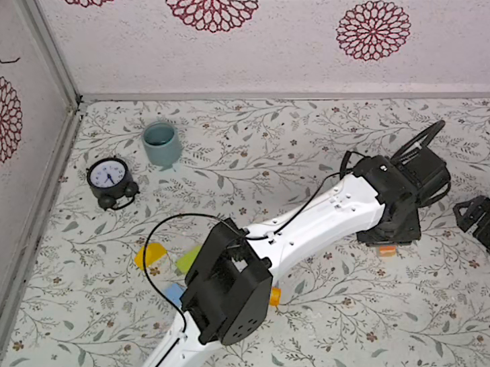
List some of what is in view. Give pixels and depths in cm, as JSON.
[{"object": "teal ceramic cup", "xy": [162, 146], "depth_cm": 105.8}, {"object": "black alarm clock", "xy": [109, 179], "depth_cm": 105.0}]
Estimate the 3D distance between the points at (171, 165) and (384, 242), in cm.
52.1
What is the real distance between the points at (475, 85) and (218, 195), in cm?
71.2
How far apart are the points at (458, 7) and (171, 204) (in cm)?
76.0
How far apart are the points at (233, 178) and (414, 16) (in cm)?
54.0
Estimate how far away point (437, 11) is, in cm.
111.3
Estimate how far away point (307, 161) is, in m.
1.115
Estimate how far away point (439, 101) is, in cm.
123.9
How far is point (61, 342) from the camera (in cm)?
86.2
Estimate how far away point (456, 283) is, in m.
0.934
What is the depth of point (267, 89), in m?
1.279
